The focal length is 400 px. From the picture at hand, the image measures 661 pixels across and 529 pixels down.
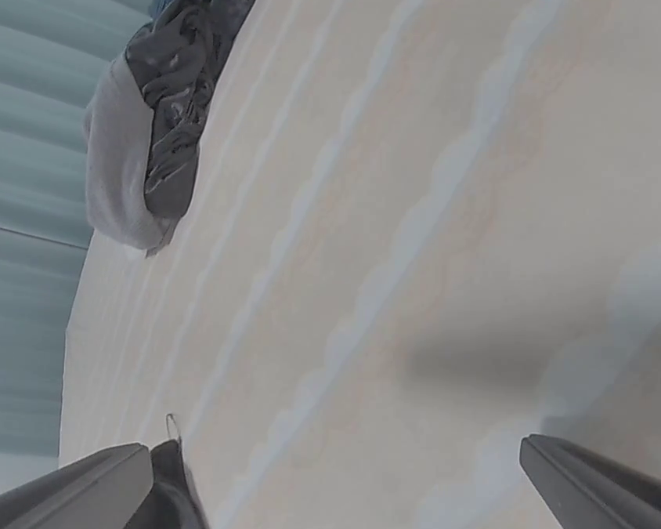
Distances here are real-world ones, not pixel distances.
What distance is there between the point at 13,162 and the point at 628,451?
1824 millimetres

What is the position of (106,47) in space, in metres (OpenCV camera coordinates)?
(-0.810, -0.778, 1.232)

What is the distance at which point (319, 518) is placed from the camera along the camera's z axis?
0.151 m

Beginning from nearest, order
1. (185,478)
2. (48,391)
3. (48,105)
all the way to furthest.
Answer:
(185,478) < (48,105) < (48,391)

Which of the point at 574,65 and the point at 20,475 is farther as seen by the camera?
the point at 20,475

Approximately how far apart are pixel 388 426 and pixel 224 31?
42.8 centimetres

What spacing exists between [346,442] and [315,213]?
10.8 centimetres

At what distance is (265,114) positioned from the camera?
279 mm

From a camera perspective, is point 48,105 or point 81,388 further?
point 48,105

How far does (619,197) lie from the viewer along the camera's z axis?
9.0 centimetres

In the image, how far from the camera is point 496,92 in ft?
0.414

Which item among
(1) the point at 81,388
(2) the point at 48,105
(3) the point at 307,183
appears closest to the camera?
(3) the point at 307,183

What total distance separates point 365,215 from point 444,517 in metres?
0.116

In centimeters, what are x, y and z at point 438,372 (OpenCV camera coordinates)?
(3.4, 3.5, 12.5)

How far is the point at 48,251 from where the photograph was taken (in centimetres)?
154.8

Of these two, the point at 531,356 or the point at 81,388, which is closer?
the point at 531,356

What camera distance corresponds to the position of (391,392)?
0.139m

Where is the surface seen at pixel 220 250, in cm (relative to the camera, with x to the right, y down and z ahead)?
(-8.0, -1.0, 29.0)

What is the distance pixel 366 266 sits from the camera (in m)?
0.163

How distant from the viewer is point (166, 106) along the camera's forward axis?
1.280 ft

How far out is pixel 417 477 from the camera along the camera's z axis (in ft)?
0.399

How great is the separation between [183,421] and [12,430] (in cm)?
260.3

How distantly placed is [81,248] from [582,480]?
1.918 m
